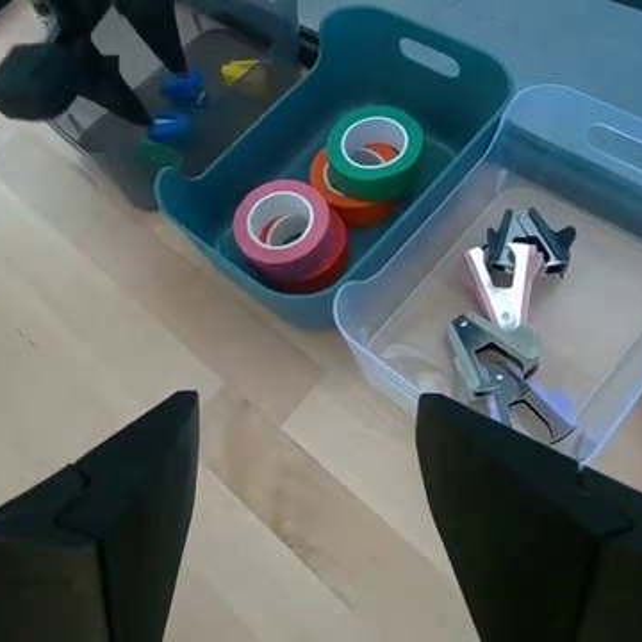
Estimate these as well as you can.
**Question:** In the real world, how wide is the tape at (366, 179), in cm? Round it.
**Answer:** 6cm.

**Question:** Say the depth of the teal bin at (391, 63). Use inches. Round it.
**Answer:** 16in.

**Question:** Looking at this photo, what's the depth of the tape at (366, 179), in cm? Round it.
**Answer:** 37cm.

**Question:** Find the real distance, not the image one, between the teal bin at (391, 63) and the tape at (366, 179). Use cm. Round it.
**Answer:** 10cm.

